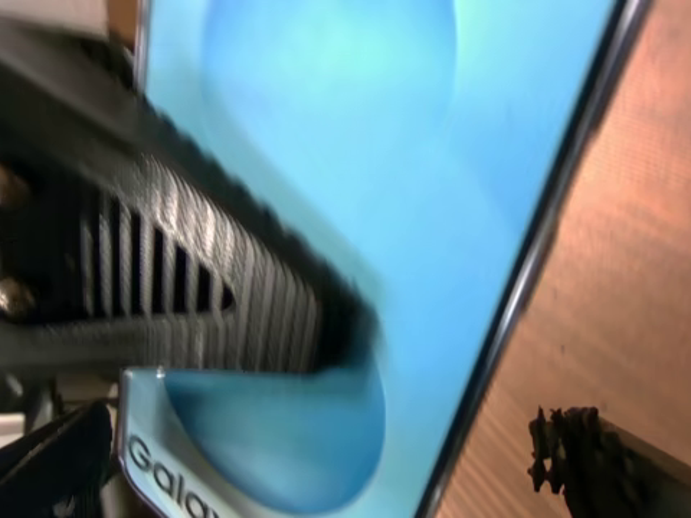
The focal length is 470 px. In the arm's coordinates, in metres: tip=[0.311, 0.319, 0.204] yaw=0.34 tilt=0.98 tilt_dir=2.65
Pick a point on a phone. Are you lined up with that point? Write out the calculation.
Phone: pixel (395, 114)
Where the gripper would land if lowered vertically: (334, 429)
Error right in the picture ≈ 0.040 m
Error up in the picture ≈ 0.042 m
Picture right, in the arm's axes = (cos(yaw), sin(yaw)) = (cos(0.34), sin(0.34)) = (0.943, 0.333)
Picture up, in the arm's axes = (-sin(yaw), cos(yaw)) = (-0.333, 0.943)
Move = error right × picture right + error up × picture up = 0.040 × (0.943, 0.333) + 0.042 × (-0.333, 0.943) = (0.024, 0.053) m
Target = tip + move = (0.311, 0.319) + (0.024, 0.053) = (0.335, 0.372) m
Length of the move = √(0.024² + 0.053²) = 0.058 m
Lined up (within 0.02 m)? 0.058 ≥ 0.02, so no
